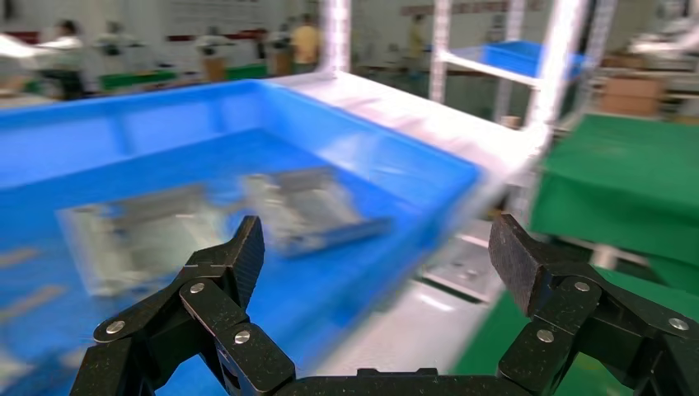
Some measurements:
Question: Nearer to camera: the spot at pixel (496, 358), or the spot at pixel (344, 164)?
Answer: The spot at pixel (344, 164).

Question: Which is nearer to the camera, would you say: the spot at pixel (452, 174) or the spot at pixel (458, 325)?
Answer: The spot at pixel (452, 174).

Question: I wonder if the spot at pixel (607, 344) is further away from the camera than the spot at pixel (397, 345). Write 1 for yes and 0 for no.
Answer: 0

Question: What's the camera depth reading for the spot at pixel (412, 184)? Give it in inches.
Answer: 15.4 inches.

